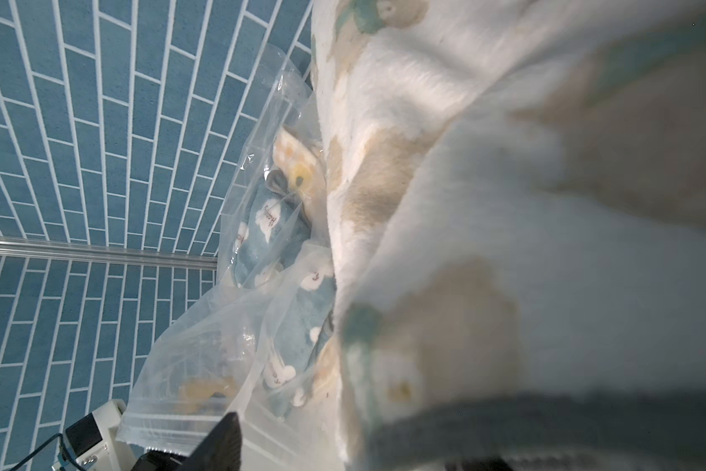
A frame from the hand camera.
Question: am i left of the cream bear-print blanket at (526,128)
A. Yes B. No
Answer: A

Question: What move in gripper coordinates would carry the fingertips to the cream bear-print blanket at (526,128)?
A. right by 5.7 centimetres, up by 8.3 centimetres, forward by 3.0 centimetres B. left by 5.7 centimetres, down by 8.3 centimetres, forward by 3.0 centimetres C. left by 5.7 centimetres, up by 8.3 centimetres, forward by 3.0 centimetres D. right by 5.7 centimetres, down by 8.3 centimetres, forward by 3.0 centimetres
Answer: A

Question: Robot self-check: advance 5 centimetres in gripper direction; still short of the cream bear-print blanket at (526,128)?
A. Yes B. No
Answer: B

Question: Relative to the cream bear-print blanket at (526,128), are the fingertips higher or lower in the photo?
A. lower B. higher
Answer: A

